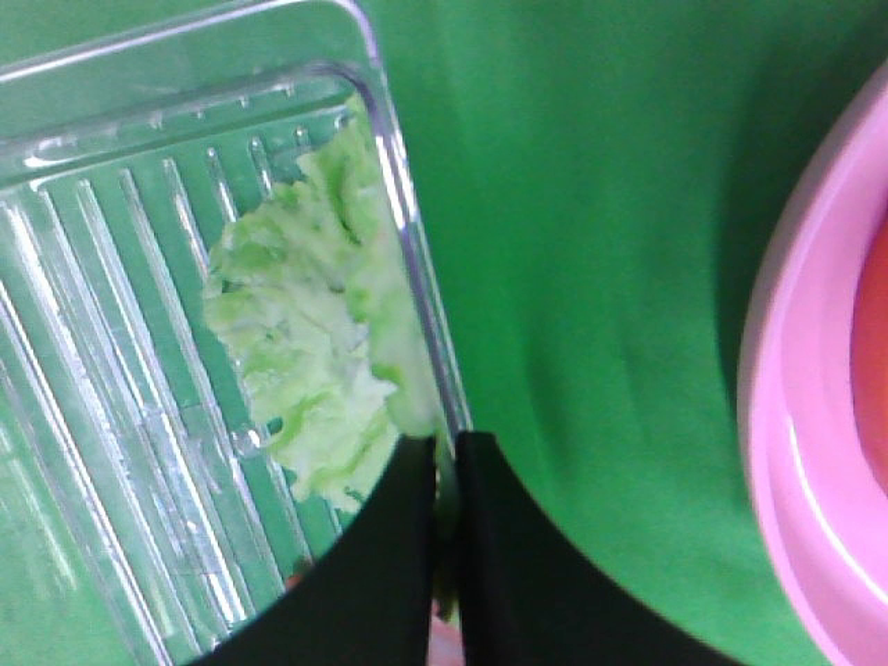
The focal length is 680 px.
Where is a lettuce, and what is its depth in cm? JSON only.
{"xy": [310, 308], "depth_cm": 17.2}
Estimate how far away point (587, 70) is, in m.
0.152
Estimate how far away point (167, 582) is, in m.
0.202
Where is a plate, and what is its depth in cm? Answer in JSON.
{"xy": [819, 498], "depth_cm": 16.9}
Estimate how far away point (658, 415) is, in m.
0.177
